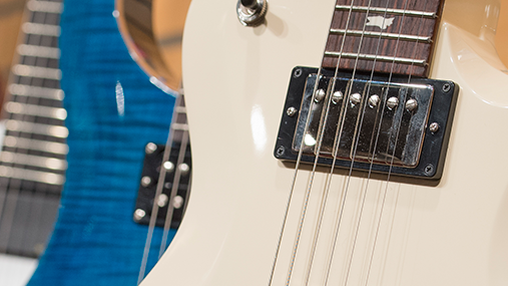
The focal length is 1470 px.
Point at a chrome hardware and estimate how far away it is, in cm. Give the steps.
Location: (366, 125)
Edge pixels: (282, 118), (448, 128)
Apparent span = sqrt((448 - 282)**2 + (128 - 118)**2) = 166 px
Physical span ~ 8.3 cm
Distance = focal length * physical span / apparent span = 1470 * 8.3 / 166 = 73.5 cm
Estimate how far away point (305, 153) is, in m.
0.740
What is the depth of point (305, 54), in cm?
75.4
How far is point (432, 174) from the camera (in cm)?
72.0
